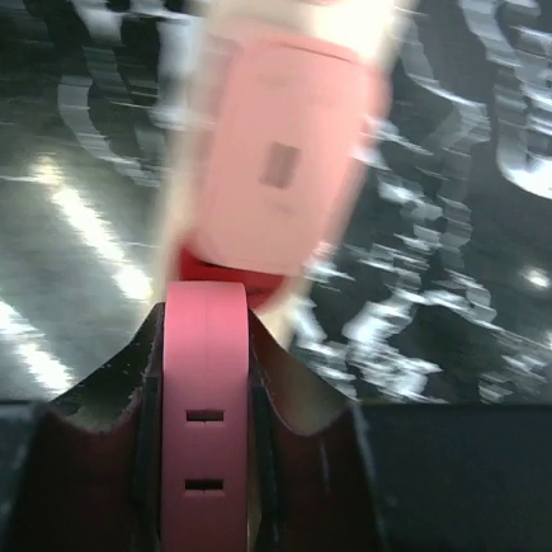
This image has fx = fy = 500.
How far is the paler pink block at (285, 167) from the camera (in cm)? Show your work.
Physical size: about 5.9 cm
Edges: (268, 271), (307, 37)
Apparent size = sqrt((307 - 268)^2 + (271 - 37)^2) = 237 px
Depth = focal length * physical size / apparent size = 500 * 5.9 / 237 = 12.4 cm
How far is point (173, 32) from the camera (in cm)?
14.4
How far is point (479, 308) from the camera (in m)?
0.193
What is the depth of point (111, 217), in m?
0.171
